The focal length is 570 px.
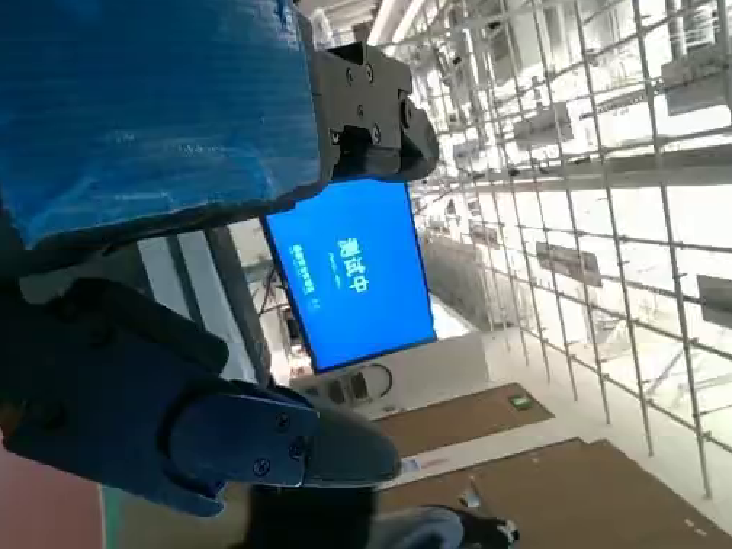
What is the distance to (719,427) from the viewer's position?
3.487 m

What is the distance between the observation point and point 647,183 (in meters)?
3.476

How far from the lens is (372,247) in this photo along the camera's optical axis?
144.5 centimetres

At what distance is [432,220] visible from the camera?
20.121ft

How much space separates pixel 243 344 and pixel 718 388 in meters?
3.326

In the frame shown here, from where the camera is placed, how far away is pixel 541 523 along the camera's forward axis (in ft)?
10.264

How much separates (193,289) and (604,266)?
3.805 metres

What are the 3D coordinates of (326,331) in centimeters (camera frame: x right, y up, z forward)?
(-10.6, -15.2, 149.5)

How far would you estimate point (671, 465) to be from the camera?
3.556m

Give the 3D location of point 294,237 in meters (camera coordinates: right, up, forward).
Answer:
(-0.179, 0.091, 1.410)

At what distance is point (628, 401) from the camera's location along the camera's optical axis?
4.215 metres

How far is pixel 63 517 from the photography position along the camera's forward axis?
0.317 metres

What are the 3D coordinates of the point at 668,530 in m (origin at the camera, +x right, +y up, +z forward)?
(1.529, -1.298, 2.892)

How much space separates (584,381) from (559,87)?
7.477 ft

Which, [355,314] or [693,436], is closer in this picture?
[355,314]

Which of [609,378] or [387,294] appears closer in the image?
[387,294]

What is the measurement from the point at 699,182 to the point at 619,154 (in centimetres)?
74.7

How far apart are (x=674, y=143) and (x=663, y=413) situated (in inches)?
69.11

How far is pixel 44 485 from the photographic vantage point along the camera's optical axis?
0.320 m

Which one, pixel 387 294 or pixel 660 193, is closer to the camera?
pixel 387 294

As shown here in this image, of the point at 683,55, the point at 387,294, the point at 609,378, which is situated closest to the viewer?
the point at 387,294

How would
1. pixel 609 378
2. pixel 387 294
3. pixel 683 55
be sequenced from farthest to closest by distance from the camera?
pixel 609 378
pixel 683 55
pixel 387 294

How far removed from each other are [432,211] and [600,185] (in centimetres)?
239.0
